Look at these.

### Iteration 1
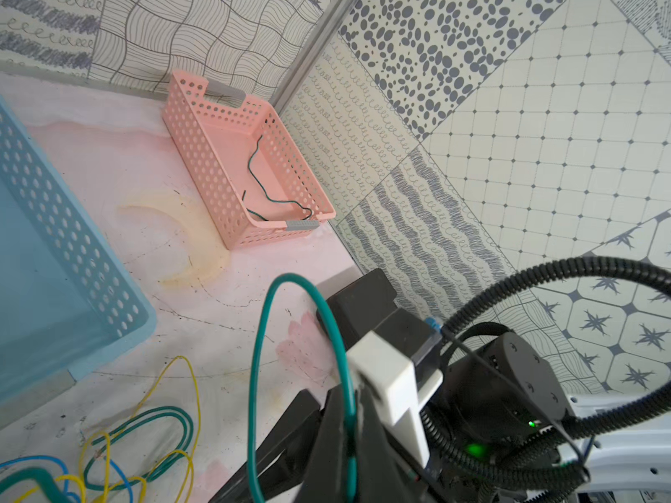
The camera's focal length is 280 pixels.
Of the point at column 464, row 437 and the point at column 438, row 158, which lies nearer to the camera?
The point at column 464, row 437
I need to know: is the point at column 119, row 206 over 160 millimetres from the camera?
Yes

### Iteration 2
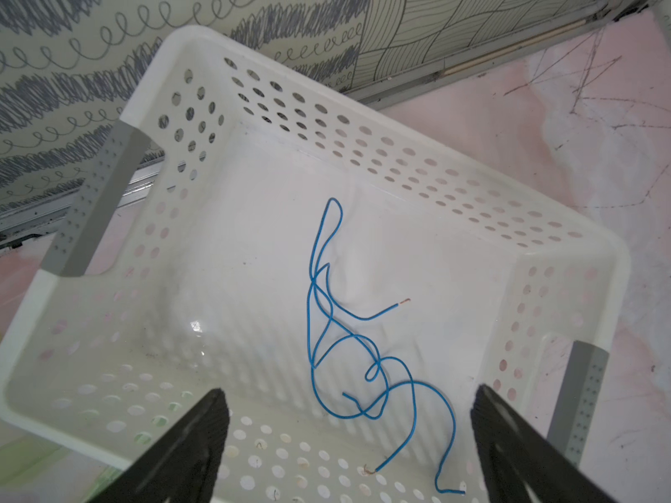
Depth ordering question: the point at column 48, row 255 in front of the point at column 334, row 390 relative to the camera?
Yes
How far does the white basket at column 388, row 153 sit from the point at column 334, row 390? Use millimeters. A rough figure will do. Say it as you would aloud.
One hundred seventy millimetres
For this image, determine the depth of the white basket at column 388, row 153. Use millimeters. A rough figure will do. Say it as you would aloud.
One hundred eighty-four millimetres
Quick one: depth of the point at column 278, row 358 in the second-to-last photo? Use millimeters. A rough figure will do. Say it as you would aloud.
Four hundred eleven millimetres
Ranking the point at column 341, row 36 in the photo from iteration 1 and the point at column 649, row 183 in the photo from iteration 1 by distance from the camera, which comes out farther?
The point at column 341, row 36 in the photo from iteration 1
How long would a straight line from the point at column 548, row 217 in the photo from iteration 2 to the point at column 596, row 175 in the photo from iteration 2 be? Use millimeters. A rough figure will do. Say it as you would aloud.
One hundred forty-eight millimetres
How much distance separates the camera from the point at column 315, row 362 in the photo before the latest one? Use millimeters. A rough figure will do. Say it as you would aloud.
Four hundred forty-eight millimetres
